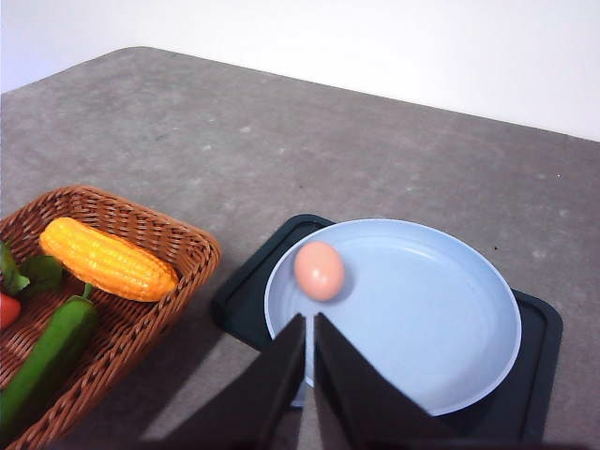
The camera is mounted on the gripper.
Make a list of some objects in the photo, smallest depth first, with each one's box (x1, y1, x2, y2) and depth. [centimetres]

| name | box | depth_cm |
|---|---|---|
| black tray | [211, 215, 562, 441] | 30.1 |
| green pepper | [0, 284, 98, 446] | 30.4 |
| red tomato | [0, 292, 21, 330] | 33.5 |
| yellow corn cob | [39, 218, 178, 302] | 34.4 |
| brown wicker basket | [0, 186, 220, 449] | 34.9 |
| orange egg | [293, 241, 345, 301] | 35.0 |
| light blue plate | [264, 219, 521, 415] | 36.2 |

